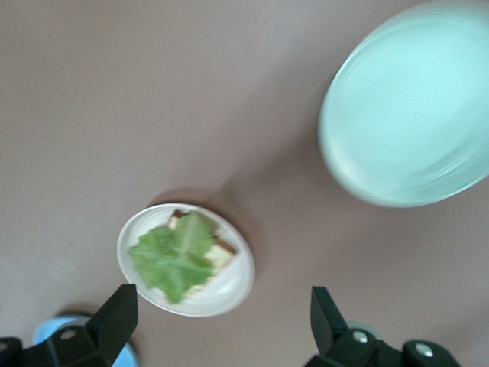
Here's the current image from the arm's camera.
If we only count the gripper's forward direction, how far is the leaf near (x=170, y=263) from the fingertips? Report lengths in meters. 0.250
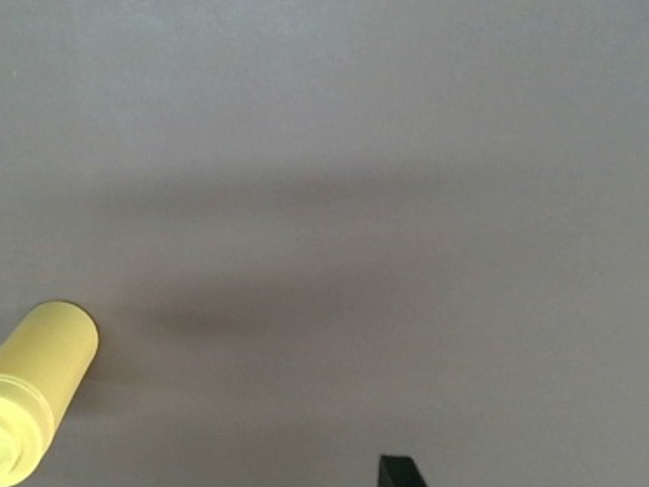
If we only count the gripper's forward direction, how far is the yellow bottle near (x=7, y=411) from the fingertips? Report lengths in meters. 0.209
